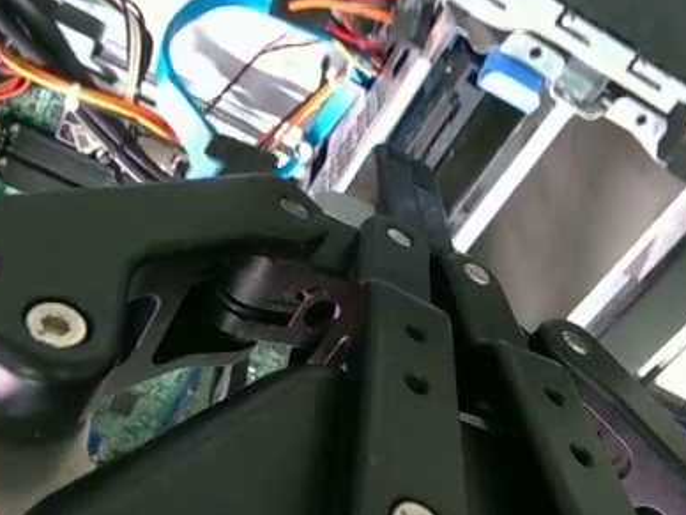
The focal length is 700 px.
Operator: In three-dimensional space, how far apart are the spot at pixel (448,170) and the spot at pixel (114,230)? Answer in inches. Leave out the unit.
Robot: 5.1
Operator: So which is further, the spot at pixel (188,505) or the spot at pixel (114,230)?
Robot: spot at pixel (114,230)
Operator: what is distance between the spot at pixel (469,356) and the spot at pixel (587,38)
Answer in inches. Leave out the unit.
Robot: 3.8
Operator: What's the spatial distance between the spot at pixel (179,248) and the spot at pixel (536,176)? Answer in inches. Leave out the unit.
Robot: 10.5
Operator: Nearer to camera: the spot at pixel (448,170), or the spot at pixel (469,356)?
Robot: spot at pixel (469,356)
Operator: Under 9 inches from the camera, the spot at pixel (536,176)? Yes or no?
Robot: No
Operator: What's the camera's distance to the spot at pixel (179,248)? Answer in inches. Leave out the unit.
Robot: 3.7
